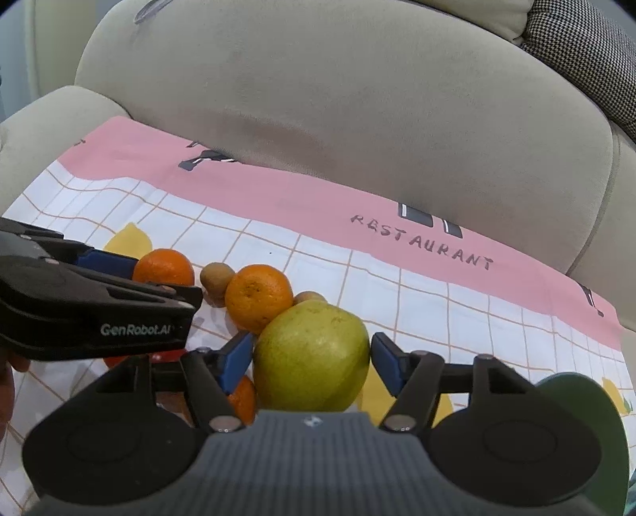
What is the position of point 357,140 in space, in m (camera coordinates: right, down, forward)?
(0.051, -0.154, 0.337)

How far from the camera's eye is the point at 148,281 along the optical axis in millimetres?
169

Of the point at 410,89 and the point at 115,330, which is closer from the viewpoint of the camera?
the point at 115,330

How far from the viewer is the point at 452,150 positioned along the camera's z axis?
31.7cm

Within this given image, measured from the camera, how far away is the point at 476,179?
324mm

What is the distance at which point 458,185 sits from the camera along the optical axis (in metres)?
0.334

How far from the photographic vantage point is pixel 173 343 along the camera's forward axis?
0.109 meters

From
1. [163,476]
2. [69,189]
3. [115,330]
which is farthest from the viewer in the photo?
[69,189]

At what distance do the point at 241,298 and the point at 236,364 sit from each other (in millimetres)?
75

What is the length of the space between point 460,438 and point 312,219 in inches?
10.28

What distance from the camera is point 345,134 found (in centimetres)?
33.7

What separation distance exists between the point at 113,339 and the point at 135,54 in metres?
0.505

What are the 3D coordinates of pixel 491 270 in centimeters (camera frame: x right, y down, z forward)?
(19.6, 0.4, 29.2)

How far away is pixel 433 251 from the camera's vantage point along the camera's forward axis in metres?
0.297

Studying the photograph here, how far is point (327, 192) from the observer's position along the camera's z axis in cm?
33.1

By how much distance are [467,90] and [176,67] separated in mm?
402

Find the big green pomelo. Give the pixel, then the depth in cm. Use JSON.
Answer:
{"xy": [312, 357], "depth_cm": 12.4}

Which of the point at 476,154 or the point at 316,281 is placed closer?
the point at 316,281
